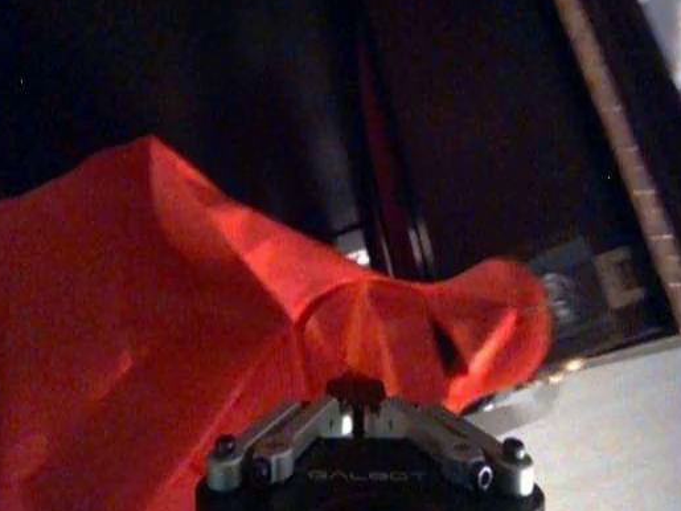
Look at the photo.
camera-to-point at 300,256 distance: 25.4 centimetres
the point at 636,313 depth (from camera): 27.4 centimetres
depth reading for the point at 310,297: 25.3 centimetres
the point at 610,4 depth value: 30.7 centimetres
